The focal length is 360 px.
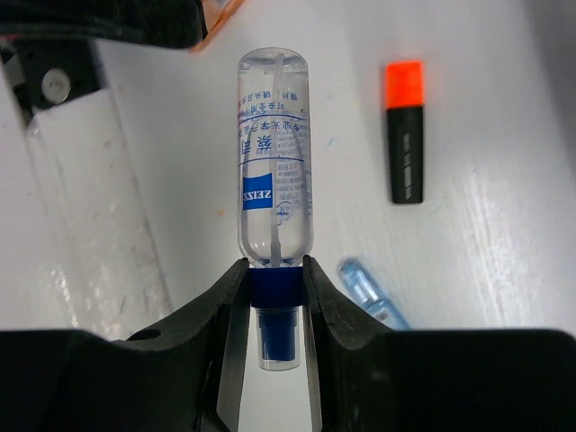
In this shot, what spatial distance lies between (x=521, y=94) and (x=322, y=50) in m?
0.150

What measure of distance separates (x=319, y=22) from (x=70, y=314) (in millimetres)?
370

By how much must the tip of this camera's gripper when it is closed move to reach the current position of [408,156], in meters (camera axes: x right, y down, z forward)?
(0.093, -0.065, 0.113)

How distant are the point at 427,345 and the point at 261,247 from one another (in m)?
0.108

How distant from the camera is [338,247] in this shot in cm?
29.7

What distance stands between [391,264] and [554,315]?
0.414 ft

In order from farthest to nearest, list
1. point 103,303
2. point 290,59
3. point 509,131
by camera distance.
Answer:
point 103,303, point 509,131, point 290,59

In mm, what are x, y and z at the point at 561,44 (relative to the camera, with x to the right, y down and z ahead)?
(190, -122, 246)

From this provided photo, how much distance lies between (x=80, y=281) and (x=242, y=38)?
28.3cm

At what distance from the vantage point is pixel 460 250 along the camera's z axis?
0.277 metres

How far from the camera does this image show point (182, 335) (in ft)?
0.233

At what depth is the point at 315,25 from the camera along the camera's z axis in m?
0.279

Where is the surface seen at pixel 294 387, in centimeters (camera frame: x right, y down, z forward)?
(0.5, 15.3, 32.1)

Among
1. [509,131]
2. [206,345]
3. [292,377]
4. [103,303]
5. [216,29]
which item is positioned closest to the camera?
[206,345]

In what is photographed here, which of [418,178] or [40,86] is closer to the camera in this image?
[418,178]

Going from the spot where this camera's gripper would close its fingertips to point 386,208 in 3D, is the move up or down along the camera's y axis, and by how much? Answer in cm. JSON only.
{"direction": "up", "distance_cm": 2.7}

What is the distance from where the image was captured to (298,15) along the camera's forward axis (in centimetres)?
28.1

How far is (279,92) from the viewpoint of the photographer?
14.5cm

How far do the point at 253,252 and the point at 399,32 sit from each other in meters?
0.222

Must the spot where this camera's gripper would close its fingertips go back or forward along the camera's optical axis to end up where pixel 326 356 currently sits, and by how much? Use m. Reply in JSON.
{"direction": "back", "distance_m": 0.097}

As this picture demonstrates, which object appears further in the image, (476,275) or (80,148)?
(80,148)

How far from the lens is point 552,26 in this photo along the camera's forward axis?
246mm

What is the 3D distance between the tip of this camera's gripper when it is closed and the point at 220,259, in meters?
0.182

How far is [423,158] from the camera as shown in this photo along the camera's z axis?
26.4 cm

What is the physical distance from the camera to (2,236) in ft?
1.237

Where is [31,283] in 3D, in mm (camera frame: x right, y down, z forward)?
(-277, 70, 376)

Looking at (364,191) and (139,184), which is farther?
(139,184)
